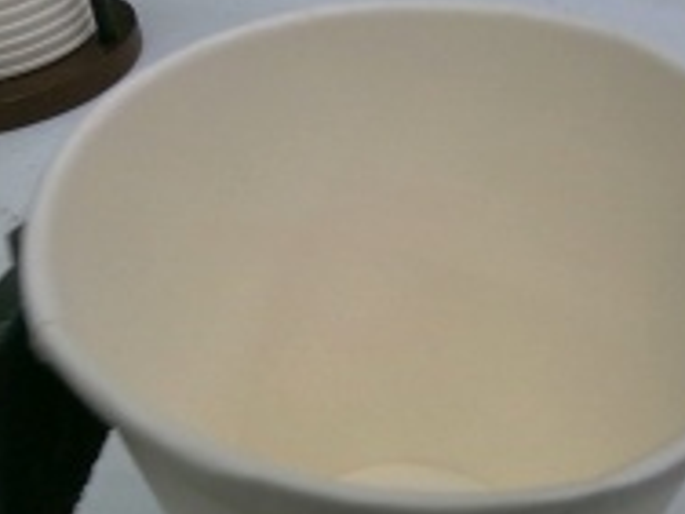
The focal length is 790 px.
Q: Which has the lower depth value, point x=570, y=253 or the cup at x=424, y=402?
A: Point x=570, y=253.
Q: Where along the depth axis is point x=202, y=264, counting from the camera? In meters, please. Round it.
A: That's 0.10 m.
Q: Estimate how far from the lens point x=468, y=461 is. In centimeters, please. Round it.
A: 13 cm, roughly.
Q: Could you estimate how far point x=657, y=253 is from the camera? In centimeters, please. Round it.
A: Point x=657, y=253 sits about 9 cm away.
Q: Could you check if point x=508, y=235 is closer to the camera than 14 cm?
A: yes
